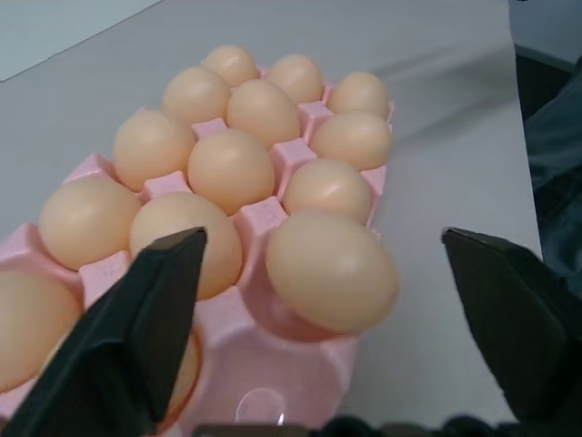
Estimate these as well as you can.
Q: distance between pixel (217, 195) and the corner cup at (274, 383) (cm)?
approx 7.7 cm
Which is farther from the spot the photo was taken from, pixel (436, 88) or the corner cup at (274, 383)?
My answer is pixel (436, 88).
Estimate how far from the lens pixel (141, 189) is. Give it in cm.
Approximately 15.6 cm.
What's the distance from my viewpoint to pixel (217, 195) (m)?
Maybe 0.149 m.
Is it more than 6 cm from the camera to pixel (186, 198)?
Yes.
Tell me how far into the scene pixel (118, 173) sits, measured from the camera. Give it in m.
0.160 m, roughly.
